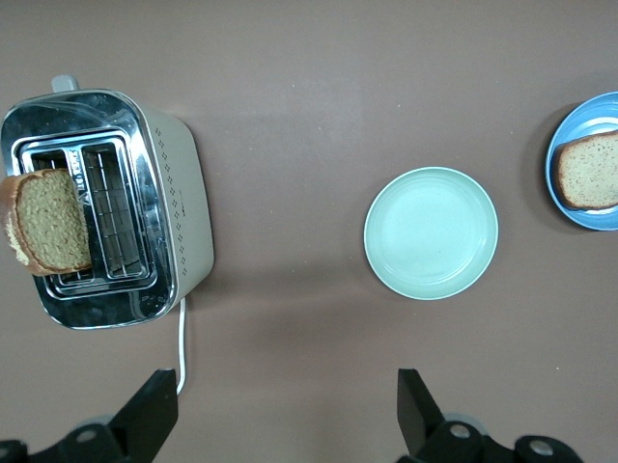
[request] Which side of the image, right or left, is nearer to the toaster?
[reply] left
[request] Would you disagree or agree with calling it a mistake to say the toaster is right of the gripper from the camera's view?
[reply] agree
